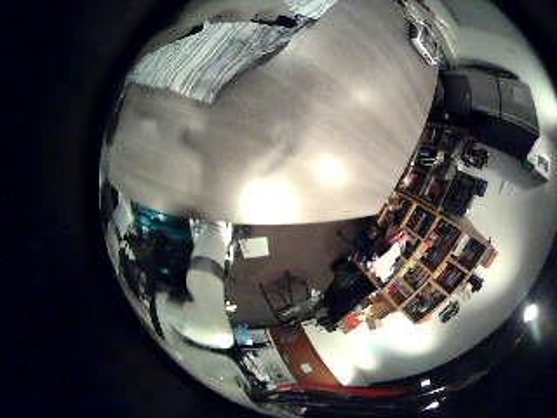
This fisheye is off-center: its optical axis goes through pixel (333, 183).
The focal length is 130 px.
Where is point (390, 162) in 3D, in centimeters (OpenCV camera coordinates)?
(20.0, -7.5, 43.4)

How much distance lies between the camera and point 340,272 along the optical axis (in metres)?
1.749

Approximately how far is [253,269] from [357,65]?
6.396 feet

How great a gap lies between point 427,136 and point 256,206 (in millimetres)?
2370

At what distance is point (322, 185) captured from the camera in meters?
0.328

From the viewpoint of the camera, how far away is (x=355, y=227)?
1891 mm

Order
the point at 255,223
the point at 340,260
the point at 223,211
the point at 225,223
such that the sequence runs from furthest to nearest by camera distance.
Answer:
1. the point at 340,260
2. the point at 225,223
3. the point at 255,223
4. the point at 223,211

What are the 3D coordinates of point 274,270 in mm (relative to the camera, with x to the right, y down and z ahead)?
(-779, 1129, 1411)

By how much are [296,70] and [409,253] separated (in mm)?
2321

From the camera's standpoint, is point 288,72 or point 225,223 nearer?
point 288,72

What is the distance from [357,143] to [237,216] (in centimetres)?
34.1

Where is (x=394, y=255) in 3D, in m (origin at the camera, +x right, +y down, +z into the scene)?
(0.625, 0.736, 1.176)

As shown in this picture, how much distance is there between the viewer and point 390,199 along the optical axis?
1907 millimetres

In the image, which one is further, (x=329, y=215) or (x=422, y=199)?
(x=422, y=199)

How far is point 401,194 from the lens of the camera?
184.0cm

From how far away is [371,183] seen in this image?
422 millimetres

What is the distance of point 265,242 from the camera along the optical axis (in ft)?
3.941

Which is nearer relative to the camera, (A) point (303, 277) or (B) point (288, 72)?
(B) point (288, 72)

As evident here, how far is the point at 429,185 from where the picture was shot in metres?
1.548

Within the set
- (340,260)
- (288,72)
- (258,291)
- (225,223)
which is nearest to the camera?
(288,72)

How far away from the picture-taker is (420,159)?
5.943ft

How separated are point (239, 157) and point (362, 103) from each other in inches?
11.97

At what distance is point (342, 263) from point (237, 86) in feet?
8.056
